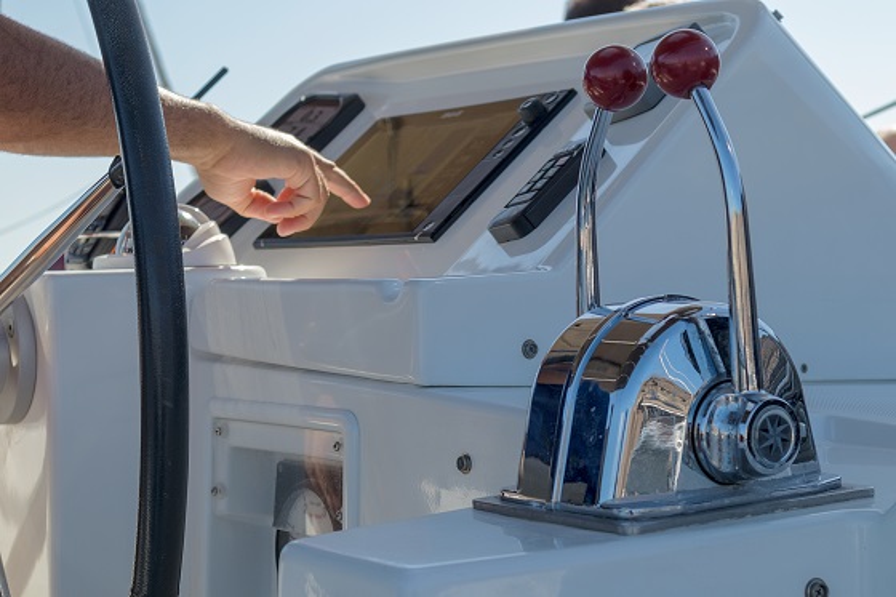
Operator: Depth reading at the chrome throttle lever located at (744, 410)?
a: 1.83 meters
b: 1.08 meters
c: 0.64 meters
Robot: b
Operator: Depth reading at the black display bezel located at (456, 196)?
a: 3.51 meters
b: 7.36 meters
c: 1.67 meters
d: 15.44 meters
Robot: c
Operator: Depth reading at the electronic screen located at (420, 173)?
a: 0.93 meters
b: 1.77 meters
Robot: b
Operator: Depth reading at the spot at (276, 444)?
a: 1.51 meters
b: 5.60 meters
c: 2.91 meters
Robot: a
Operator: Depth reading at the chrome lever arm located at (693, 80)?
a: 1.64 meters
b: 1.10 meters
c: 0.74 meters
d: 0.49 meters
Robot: b
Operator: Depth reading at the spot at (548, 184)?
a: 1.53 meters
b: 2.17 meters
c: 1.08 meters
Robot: a
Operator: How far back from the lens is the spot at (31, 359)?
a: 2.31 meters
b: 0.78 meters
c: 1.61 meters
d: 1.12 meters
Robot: c
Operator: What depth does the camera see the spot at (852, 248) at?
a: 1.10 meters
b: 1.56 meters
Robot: b
